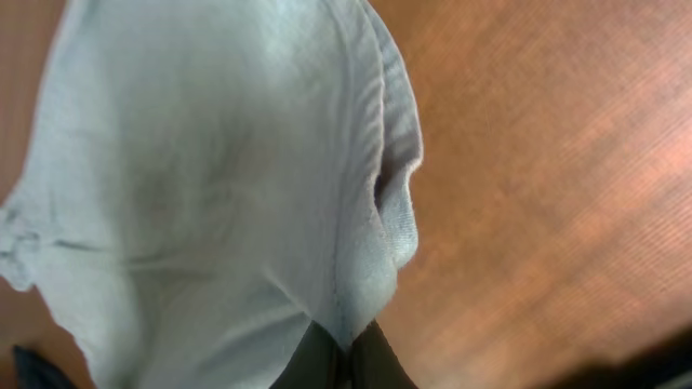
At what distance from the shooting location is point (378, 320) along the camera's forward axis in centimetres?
30.1

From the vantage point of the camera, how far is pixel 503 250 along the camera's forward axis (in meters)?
0.244

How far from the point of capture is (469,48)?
0.219 m

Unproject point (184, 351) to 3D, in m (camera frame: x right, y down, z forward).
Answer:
(-0.196, 0.196, 0.430)

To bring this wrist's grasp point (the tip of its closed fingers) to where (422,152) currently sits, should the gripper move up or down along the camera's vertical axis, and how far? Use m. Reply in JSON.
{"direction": "up", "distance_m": 0.063}

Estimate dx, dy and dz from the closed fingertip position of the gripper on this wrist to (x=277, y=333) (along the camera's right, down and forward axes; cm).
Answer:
(-6.7, 10.8, 26.2)

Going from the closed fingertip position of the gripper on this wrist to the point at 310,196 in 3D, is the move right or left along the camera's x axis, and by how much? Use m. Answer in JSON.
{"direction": "left", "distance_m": 0.027}

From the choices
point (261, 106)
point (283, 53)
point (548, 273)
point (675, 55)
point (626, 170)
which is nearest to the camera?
point (675, 55)

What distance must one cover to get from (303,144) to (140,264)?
0.278 meters

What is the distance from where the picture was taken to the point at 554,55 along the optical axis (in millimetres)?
202

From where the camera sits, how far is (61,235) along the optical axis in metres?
0.470

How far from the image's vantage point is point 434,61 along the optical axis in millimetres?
229

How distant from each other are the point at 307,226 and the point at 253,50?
0.152m

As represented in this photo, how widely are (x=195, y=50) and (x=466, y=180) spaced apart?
9.88 inches

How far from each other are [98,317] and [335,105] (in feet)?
1.545

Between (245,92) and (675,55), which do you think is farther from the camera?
(245,92)

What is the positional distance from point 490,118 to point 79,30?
0.402 m

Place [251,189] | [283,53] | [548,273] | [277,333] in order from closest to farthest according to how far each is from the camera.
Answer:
[548,273]
[283,53]
[251,189]
[277,333]

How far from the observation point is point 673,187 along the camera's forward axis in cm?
19.7

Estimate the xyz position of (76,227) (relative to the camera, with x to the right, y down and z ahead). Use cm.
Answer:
(-34.6, 4.4, 45.1)

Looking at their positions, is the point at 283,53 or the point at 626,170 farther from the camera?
the point at 283,53

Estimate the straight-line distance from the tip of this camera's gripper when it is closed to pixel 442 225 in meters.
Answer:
0.178

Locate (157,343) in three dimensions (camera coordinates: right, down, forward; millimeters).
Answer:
(-241, 195, 452)

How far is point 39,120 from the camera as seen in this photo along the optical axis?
16.55 inches

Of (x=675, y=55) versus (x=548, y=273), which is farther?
(x=548, y=273)

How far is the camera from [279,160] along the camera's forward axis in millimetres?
302

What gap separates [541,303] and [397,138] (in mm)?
153
